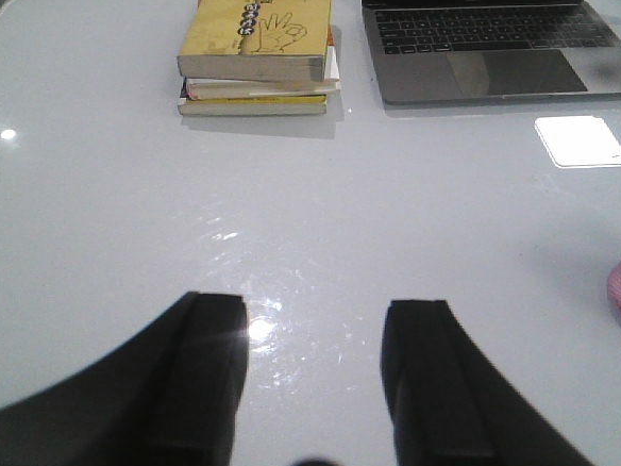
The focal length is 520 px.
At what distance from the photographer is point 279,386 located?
353mm

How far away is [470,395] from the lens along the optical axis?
0.08 metres

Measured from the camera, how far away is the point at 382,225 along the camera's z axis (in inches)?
17.48

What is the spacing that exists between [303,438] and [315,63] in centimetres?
33.6

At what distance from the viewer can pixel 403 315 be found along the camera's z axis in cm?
10.6

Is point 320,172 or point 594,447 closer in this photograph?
point 594,447

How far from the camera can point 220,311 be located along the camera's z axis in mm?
109

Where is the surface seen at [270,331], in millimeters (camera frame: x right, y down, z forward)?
(-29, 71, 380)

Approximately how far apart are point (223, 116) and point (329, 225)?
185 millimetres

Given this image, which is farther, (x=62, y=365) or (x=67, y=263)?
(x=67, y=263)

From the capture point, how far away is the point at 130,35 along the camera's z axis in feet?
2.13

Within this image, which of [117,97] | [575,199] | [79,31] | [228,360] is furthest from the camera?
[79,31]

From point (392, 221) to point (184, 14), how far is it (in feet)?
1.43

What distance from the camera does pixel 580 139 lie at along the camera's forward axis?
0.51 meters

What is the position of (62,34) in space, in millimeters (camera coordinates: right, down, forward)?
(-309, -248, 652)

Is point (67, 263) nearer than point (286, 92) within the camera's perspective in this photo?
Yes

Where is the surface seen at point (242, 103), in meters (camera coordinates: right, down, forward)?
(-0.069, -0.133, 0.533)

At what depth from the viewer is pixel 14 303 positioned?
399 millimetres

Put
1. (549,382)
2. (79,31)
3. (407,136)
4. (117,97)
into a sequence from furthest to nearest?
(79,31), (117,97), (407,136), (549,382)

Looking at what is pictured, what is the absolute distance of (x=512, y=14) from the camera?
65.8cm

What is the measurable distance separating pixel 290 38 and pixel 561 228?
0.31m

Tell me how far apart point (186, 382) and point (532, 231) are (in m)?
0.41

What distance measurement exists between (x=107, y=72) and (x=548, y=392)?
54.2 cm
